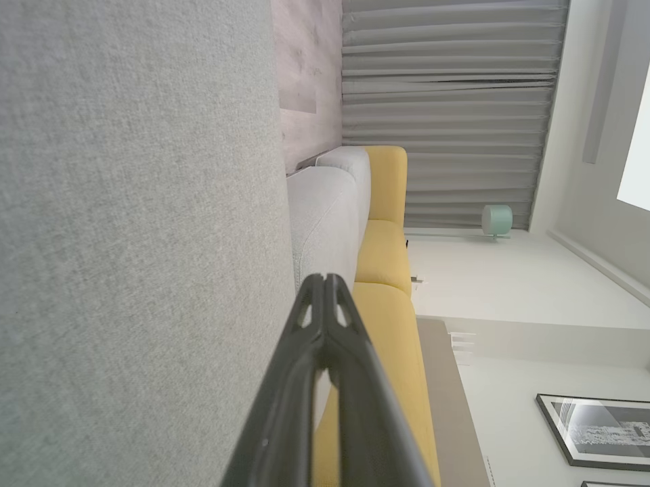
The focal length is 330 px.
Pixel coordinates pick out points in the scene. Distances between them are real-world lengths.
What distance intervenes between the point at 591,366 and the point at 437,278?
3.486 feet

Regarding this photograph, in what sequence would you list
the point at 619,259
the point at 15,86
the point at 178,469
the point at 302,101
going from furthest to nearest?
the point at 619,259
the point at 302,101
the point at 178,469
the point at 15,86

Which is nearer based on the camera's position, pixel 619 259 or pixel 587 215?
pixel 619 259

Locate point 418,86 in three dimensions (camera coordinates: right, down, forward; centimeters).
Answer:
(90.7, -153.8, 328.0)

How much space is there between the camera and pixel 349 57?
3281 mm

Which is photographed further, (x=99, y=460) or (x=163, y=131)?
(x=163, y=131)

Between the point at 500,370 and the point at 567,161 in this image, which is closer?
the point at 500,370

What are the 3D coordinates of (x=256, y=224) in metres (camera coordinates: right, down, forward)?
(-0.058, -0.016, 0.281)

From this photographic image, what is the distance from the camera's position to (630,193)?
2484 millimetres

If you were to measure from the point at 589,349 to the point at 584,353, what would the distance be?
36 millimetres

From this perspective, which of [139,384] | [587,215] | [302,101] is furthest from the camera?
[587,215]

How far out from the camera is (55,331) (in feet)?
0.362

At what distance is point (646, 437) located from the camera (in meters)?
1.410

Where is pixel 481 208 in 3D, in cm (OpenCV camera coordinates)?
(167.4, -37.5, 357.3)

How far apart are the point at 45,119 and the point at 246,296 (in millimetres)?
175

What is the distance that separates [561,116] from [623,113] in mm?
574

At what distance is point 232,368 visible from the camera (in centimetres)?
23.5

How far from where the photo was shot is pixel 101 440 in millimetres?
128

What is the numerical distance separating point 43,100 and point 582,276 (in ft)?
10.371

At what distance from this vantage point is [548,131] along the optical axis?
125.26 inches

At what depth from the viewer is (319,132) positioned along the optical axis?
2379 millimetres

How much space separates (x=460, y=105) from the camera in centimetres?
327.9

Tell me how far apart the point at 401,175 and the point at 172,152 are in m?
2.732
